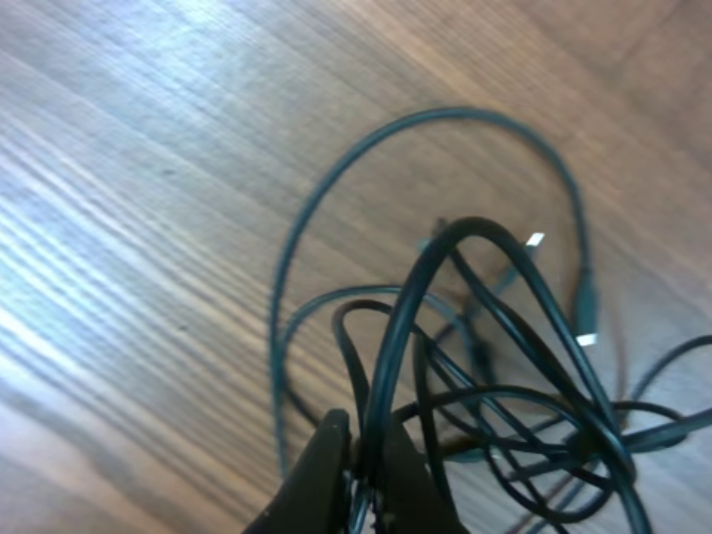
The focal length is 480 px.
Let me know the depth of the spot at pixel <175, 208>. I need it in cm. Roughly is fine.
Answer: Approximately 22 cm
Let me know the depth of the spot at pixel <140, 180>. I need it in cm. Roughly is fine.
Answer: Approximately 22 cm
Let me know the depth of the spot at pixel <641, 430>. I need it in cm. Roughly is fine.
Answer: Approximately 25 cm
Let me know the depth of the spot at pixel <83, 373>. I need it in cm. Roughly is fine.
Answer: Approximately 24 cm
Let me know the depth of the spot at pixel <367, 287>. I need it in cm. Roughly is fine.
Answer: Approximately 23 cm
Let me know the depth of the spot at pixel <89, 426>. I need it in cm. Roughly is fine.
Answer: Approximately 25 cm
